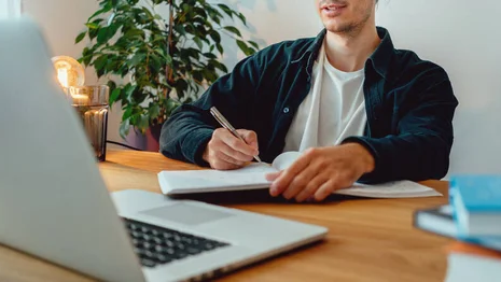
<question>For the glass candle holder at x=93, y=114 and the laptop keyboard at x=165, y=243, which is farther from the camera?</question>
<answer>glass candle holder</answer>
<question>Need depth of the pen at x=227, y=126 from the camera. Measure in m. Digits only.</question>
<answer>1.44</answer>
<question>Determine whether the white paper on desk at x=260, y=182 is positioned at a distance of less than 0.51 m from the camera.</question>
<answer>No.</answer>
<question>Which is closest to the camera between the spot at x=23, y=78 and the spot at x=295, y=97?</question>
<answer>spot at x=23, y=78</answer>
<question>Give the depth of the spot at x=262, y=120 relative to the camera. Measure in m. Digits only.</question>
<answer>1.80</answer>
